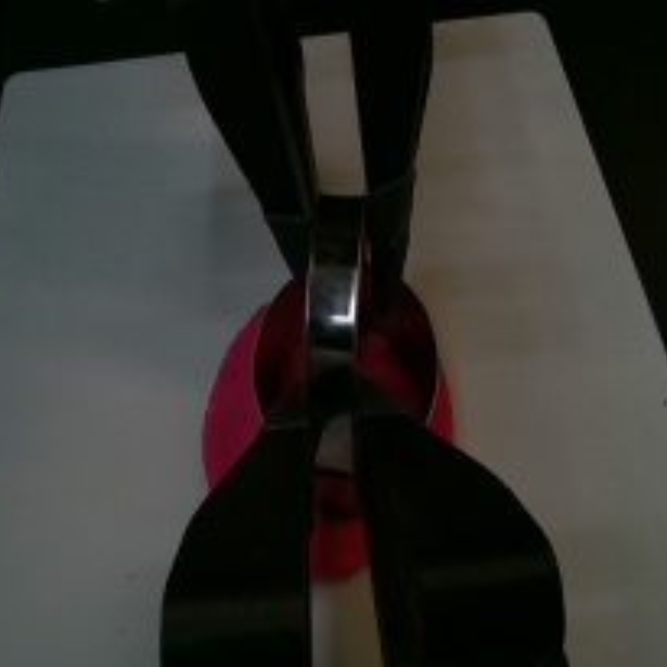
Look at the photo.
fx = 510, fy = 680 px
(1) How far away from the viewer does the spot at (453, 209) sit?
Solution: About 194 millimetres
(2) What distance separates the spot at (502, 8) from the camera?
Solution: About 227 millimetres
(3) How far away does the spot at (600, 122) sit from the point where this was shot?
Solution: About 208 millimetres
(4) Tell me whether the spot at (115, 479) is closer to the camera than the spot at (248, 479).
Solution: No
